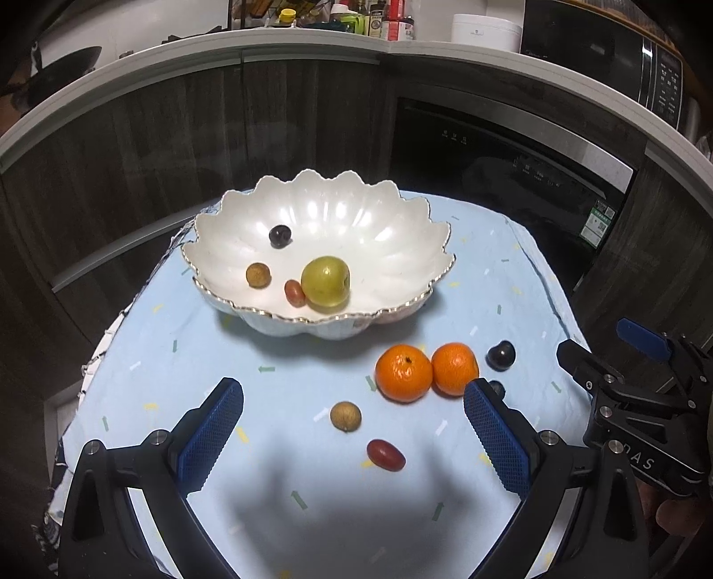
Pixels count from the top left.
The spot at (190, 104) from the spot at (486, 398), distance?
(A) 1147 mm
(B) 622 mm
Answer: B
For the spot at (382, 218) and the spot at (486, 398), which is farther from the camera?
(A) the spot at (486, 398)
(B) the spot at (382, 218)
Answer: B
What's farther from the viewpoint: the spot at (442, 180) or the spot at (190, 104)?
(A) the spot at (442, 180)
(B) the spot at (190, 104)
Answer: A
which is deeper the spot at (228, 517) or the spot at (575, 305)
(A) the spot at (228, 517)
(B) the spot at (575, 305)
Answer: B
Quick one: depth of the spot at (268, 169)?
(A) 902 mm
(B) 364 mm
(C) 573 mm
Answer: C
